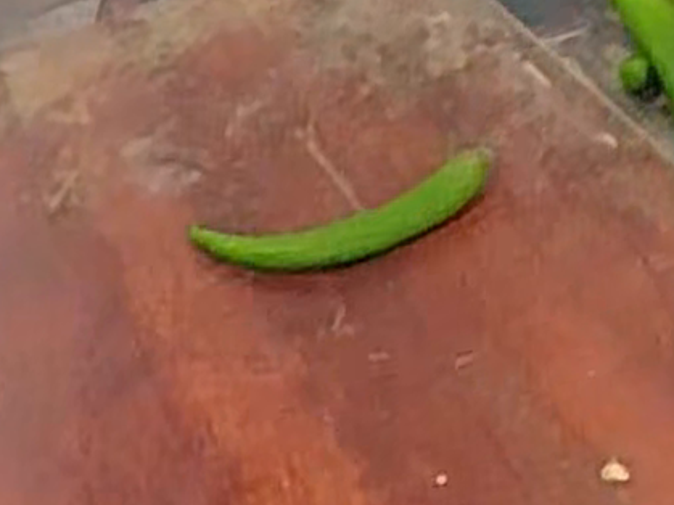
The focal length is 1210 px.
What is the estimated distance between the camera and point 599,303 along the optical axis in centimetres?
49.2

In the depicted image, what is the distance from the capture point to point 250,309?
510 millimetres

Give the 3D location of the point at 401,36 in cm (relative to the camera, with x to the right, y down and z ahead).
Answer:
(3.4, -11.4, 63.3)

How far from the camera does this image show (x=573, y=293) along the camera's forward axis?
49.9 centimetres

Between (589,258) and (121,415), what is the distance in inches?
8.00

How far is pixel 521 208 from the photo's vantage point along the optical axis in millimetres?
536

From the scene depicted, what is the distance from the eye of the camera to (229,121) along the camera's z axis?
599 mm

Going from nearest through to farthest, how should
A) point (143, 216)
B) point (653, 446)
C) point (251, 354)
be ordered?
point (653, 446)
point (251, 354)
point (143, 216)

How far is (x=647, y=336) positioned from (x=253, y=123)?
225mm

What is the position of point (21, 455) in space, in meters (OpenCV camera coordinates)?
(-0.121, 0.078, 0.470)

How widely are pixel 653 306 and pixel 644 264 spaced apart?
0.075 ft

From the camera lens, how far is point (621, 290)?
0.494 meters

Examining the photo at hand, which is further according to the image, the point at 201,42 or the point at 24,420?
the point at 201,42

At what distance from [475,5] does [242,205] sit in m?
0.187

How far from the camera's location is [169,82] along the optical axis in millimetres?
622

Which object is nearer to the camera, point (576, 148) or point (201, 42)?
point (576, 148)

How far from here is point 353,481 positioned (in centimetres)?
44.4

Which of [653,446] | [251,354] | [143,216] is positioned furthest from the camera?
[143,216]

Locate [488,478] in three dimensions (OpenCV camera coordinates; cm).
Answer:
(5.4, 8.1, 43.8)

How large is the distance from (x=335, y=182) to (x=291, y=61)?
0.320ft

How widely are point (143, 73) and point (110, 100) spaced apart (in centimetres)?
2.7

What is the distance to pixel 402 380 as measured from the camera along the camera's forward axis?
1.547 ft
